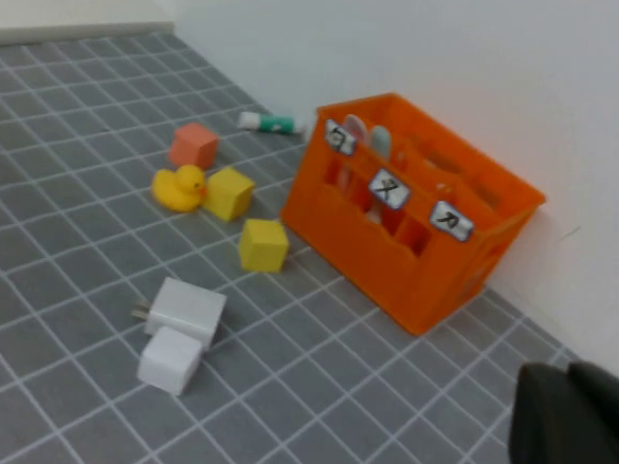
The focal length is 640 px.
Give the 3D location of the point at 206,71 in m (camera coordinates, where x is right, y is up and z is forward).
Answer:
(-0.140, 0.220, 0.880)

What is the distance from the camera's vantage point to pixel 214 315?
1.629 feet

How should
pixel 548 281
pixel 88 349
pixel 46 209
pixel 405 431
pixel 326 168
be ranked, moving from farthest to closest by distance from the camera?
pixel 548 281 > pixel 326 168 > pixel 46 209 > pixel 405 431 > pixel 88 349

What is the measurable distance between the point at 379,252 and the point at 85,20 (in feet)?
1.706

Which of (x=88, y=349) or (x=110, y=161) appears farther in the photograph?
(x=110, y=161)

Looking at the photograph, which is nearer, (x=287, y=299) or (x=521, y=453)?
(x=521, y=453)

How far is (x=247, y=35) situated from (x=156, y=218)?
37.1 centimetres

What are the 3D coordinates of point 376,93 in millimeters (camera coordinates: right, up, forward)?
(79, 164, 761)

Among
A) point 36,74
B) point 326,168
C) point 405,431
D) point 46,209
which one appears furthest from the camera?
point 36,74

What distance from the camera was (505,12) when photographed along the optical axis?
0.637 meters

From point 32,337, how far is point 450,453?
333 mm

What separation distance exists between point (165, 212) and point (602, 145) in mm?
419

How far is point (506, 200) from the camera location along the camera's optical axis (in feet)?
2.126

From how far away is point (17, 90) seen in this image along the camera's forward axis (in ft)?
2.284

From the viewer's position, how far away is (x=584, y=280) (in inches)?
25.69

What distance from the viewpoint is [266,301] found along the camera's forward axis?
575 millimetres

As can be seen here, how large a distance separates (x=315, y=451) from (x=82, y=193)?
1.056 ft

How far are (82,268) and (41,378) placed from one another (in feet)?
0.372

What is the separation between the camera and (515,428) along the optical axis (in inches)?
4.59

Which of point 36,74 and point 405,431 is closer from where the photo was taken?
point 405,431

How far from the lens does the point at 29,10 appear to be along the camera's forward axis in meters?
0.813

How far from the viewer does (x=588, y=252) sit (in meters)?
0.643

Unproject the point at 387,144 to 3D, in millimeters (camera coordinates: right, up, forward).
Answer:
(75, 84, 616)
